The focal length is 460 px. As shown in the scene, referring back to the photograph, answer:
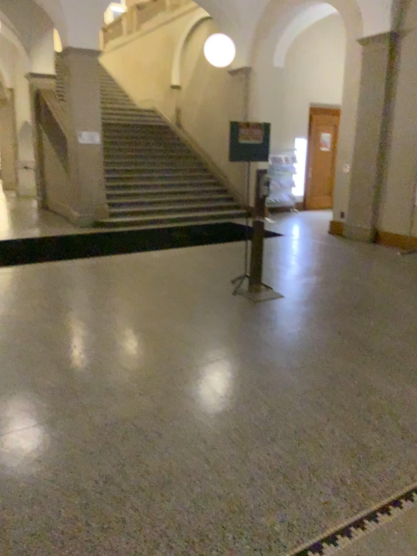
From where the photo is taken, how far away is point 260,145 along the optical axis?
4.96 metres

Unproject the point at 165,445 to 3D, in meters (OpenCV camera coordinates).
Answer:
(-0.23, 0.93, 2.49)

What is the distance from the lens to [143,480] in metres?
2.22

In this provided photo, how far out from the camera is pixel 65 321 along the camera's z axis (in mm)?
4273

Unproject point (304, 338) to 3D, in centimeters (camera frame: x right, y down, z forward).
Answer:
(83, 57, 396)

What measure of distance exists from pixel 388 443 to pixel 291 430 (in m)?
0.53

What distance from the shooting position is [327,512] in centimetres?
204

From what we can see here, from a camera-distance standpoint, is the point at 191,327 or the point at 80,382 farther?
the point at 191,327

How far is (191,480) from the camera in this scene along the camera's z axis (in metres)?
2.23

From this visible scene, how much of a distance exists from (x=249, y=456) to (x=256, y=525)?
0.46m

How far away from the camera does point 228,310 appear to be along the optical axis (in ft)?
15.2

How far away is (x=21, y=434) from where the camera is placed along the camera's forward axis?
2.56 meters

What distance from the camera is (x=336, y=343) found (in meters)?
3.88

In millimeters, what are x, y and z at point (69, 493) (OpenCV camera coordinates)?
(-634, 1016, 2127)

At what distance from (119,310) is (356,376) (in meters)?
2.35

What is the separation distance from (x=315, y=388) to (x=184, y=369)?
0.93 meters

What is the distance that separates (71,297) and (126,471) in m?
2.98

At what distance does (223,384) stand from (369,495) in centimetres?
123

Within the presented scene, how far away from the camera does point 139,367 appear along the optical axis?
3404 millimetres
